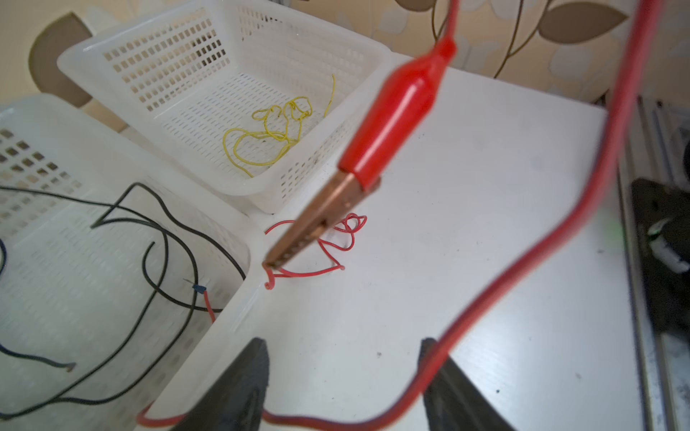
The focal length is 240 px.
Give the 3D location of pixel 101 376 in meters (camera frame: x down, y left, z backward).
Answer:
(0.136, 0.220, -0.217)

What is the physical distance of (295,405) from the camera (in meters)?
0.21

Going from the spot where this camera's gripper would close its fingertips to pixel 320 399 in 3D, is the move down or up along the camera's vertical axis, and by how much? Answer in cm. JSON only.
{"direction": "down", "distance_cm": 10.3}

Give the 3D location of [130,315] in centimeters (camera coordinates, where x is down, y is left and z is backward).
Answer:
(9.5, 21.6, -24.2)

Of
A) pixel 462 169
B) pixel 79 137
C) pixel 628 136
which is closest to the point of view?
pixel 79 137

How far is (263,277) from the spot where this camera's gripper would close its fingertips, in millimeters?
87

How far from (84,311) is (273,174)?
24.1 centimetres

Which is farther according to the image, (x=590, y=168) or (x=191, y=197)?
(x=590, y=168)

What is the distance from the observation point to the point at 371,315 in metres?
0.25

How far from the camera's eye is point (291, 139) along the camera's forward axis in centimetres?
35.6

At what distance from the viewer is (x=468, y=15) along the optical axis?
1.502 feet

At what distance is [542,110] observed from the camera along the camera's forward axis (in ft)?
1.33

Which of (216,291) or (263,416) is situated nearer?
(263,416)

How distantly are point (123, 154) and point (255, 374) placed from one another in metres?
0.24

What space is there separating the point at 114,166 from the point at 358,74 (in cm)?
30.1

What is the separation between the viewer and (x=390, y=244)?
286 mm

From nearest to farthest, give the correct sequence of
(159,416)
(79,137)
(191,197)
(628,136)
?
1. (159,416)
2. (191,197)
3. (79,137)
4. (628,136)

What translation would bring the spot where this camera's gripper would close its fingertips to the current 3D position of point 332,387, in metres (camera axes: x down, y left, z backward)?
(0.095, 0.010, -0.124)

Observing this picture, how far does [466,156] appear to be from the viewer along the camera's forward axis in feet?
1.17

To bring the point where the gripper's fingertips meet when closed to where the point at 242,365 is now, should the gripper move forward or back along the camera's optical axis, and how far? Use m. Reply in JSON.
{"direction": "back", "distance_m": 0.018}

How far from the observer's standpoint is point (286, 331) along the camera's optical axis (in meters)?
0.24

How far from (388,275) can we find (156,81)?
0.44 metres

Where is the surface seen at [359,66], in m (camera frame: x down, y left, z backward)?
(-0.187, -0.020, -0.325)

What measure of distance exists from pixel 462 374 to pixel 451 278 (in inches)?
8.34

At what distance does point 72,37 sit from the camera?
1.074ft

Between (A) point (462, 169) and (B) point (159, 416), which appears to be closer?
(B) point (159, 416)

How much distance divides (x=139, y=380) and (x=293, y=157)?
0.23 meters
